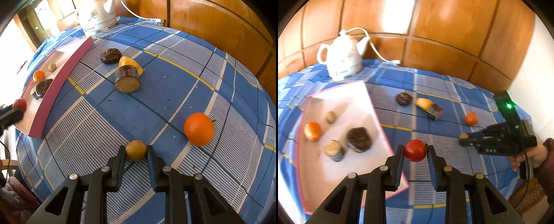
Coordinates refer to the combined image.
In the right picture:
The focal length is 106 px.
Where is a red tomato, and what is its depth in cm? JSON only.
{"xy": [415, 150], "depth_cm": 10.7}
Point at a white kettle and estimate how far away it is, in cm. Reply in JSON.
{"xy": [342, 55], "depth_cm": 25.2}
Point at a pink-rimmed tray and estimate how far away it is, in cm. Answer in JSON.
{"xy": [374, 146], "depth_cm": 18.3}
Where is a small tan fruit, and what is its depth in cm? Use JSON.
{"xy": [330, 117], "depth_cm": 17.6}
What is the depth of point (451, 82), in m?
0.46
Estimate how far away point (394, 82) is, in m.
0.35
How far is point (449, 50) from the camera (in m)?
0.43
